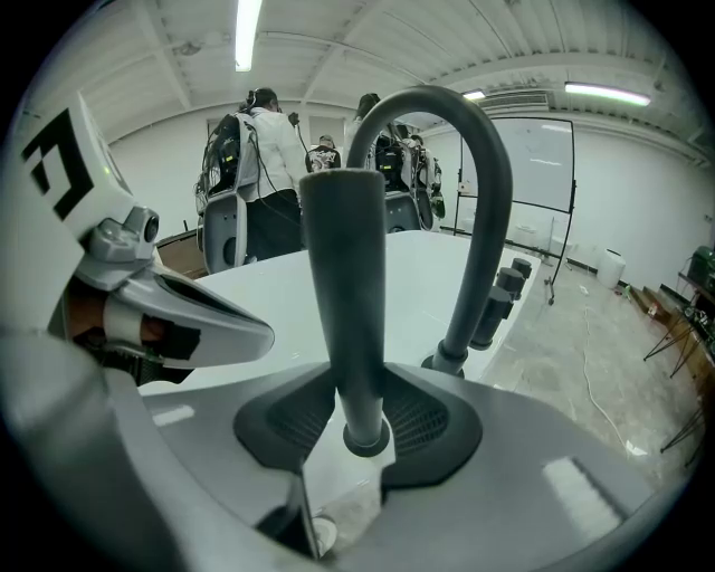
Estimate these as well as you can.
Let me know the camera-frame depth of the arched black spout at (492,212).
It's roughly 88 mm from the lens.
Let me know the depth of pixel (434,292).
It's roughly 364 mm from the lens.
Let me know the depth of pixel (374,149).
It's roughly 818 mm from the lens.
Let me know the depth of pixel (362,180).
It's roughly 52 mm from the lens.
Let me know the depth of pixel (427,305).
It's roughly 322 mm from the lens.
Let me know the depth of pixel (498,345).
It's roughly 206 mm from the lens.
